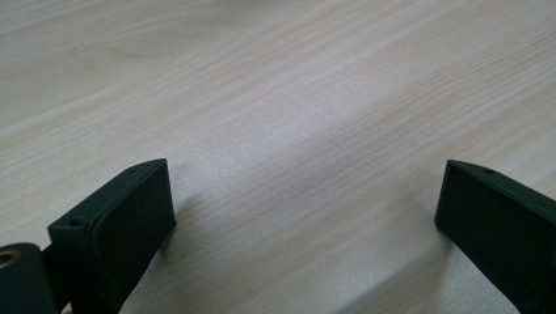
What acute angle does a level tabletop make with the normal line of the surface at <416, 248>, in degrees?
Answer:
about 90°
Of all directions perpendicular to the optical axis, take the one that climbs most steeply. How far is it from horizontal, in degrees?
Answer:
about 27°
